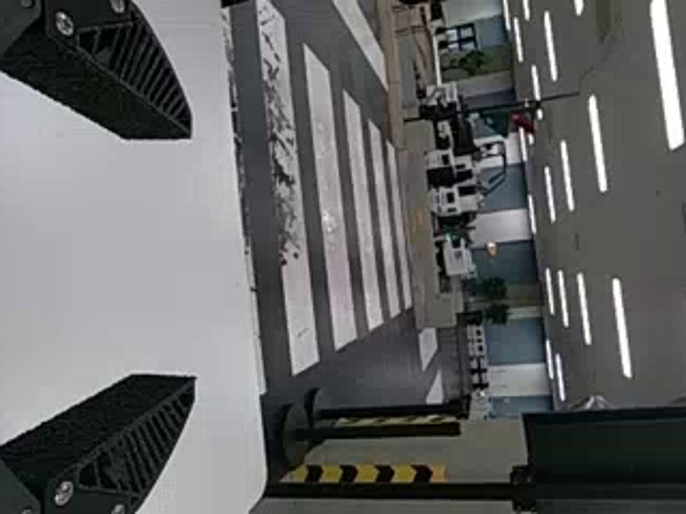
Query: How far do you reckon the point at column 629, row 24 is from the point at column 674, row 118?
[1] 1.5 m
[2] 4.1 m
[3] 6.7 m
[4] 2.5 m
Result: 1
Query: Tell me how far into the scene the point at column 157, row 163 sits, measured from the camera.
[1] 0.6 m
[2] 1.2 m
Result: 1
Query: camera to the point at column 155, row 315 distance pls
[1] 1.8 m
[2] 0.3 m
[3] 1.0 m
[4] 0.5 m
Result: 4
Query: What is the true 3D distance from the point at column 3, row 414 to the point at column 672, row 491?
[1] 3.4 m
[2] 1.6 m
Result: 2
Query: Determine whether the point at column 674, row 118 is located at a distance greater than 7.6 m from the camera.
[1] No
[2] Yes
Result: 1
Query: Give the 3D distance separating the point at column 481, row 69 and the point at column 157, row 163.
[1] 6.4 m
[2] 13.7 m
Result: 2
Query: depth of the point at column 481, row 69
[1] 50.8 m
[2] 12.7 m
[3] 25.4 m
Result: 2
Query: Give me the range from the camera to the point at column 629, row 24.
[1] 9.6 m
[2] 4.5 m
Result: 2
